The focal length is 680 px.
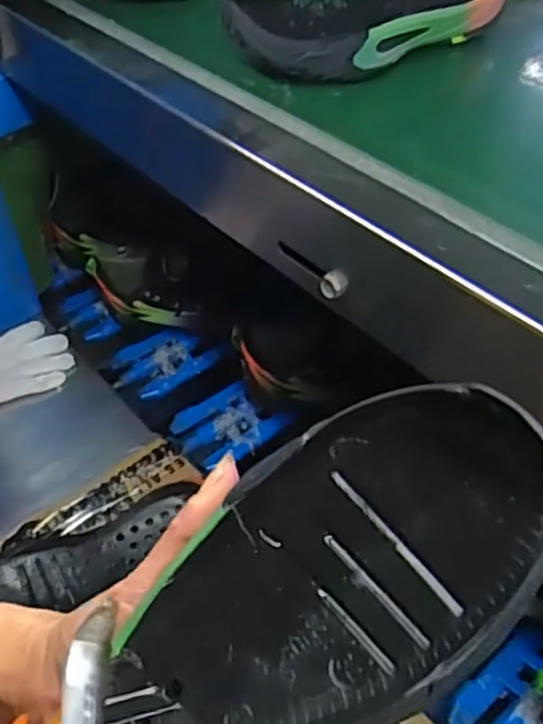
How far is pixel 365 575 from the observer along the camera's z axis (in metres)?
0.227

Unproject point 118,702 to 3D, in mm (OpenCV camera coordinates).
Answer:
(-54, 119, 231)

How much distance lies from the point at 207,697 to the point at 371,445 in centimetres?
10.4

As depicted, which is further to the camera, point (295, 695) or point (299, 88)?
point (299, 88)

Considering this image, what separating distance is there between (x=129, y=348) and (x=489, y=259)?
0.610 metres

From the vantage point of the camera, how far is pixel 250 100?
488 mm

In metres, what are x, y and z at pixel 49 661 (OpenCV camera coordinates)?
(-0.092, 0.124, 0.272)

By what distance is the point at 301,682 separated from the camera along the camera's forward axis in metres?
0.221

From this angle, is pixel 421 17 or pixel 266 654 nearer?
pixel 266 654

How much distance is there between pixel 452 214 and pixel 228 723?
28.6cm

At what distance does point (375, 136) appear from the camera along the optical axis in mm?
460

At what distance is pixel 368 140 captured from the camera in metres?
0.456

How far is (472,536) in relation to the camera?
0.210 meters

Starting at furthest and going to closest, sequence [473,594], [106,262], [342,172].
[106,262]
[342,172]
[473,594]

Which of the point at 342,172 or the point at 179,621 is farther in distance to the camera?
the point at 342,172

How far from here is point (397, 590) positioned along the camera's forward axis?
22.0 centimetres

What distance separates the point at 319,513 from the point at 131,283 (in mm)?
660

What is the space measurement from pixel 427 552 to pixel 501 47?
50.0 cm

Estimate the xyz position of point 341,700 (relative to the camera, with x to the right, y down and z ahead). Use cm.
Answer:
(2.2, 10.6, 21.1)

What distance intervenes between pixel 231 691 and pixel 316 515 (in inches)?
2.62

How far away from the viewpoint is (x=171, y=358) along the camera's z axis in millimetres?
883

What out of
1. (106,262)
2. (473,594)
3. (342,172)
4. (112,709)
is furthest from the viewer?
(106,262)

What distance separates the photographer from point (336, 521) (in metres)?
0.236
